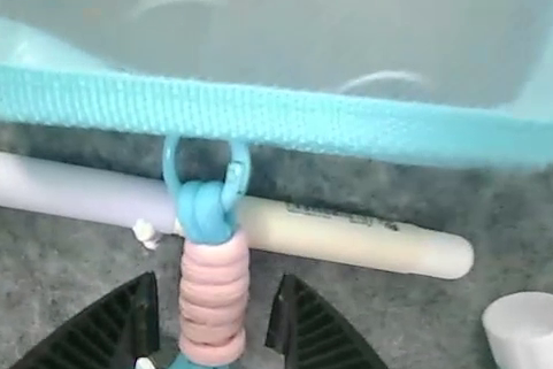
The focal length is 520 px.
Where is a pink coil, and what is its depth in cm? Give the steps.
Location: (214, 270)
Edge pixels: (179, 298), (247, 298)
Size in the image = 247 - 179 = 68 px
True size ≈ 1.5 cm
Distance from the camera = focal length · true size / size in the image = 520 · 1.5 / 68 = 11.5 cm
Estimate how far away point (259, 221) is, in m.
0.121
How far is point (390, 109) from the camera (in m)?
0.086
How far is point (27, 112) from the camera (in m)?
0.087
